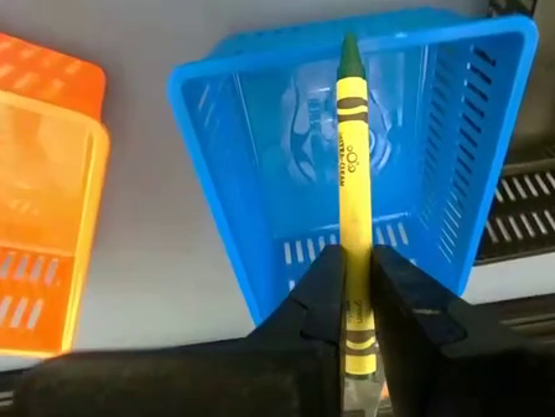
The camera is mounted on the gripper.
Pixel (x=461, y=307) vs pixel (x=145, y=319), which is nearer the lens? -> pixel (x=461, y=307)
Camera distance of pixel (x=242, y=329), in inches? Spell it out. -> twelve inches
How far from the camera would you say pixel (x=140, y=233) is, in inches? Spell it out. -> nine inches
Which would the camera see as farther away: pixel (x=301, y=248) or pixel (x=425, y=340)? -> pixel (x=301, y=248)
